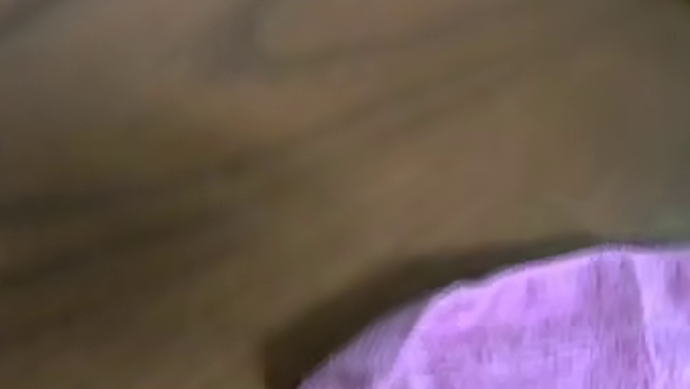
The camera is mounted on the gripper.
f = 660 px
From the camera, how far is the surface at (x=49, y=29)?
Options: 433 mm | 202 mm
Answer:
202 mm
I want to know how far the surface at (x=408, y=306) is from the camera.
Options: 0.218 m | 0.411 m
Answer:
0.218 m
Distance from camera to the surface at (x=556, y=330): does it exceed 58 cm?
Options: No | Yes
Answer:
No
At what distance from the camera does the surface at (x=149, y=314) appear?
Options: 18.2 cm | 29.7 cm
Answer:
18.2 cm
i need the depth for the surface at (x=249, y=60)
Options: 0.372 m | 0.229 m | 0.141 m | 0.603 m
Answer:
0.229 m
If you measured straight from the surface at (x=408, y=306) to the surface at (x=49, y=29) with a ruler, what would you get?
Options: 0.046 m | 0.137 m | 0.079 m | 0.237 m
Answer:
0.137 m
